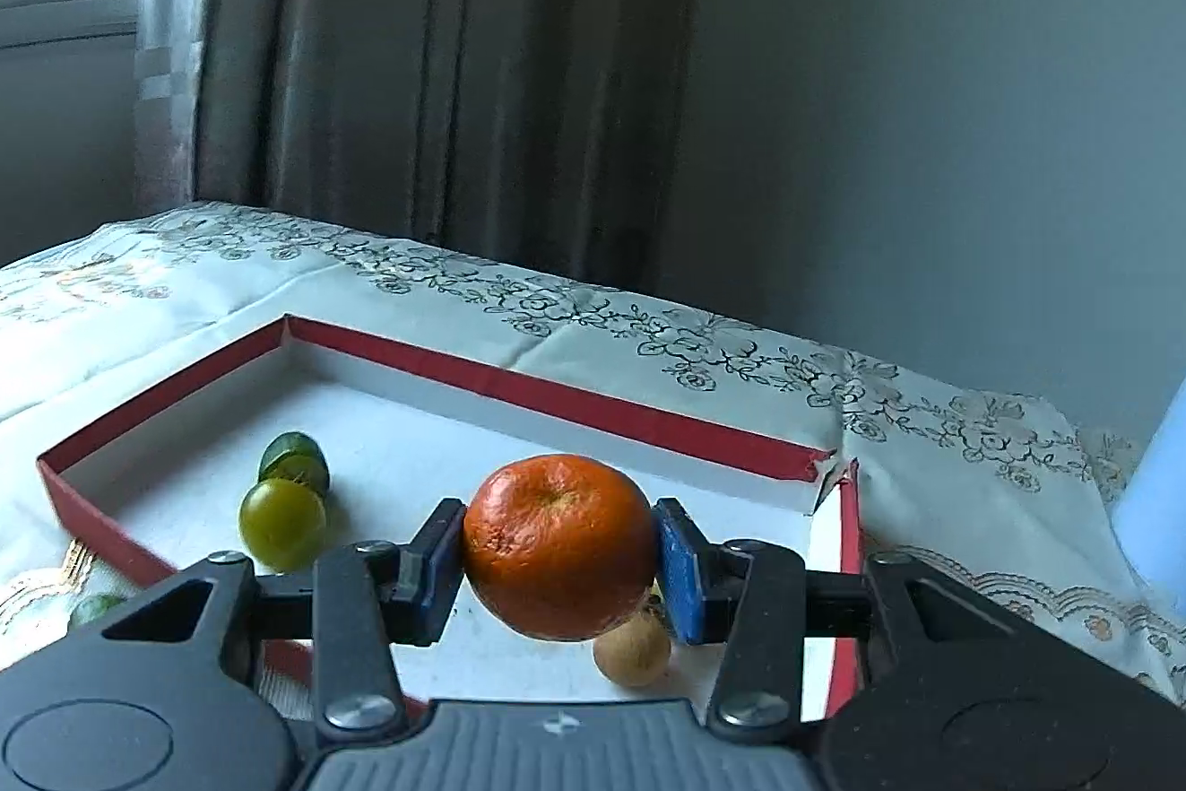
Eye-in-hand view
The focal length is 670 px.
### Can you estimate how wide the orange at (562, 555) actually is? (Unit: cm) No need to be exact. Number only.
3

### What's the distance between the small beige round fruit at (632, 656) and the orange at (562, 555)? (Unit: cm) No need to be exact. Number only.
12

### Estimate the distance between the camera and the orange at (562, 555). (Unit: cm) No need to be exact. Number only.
11

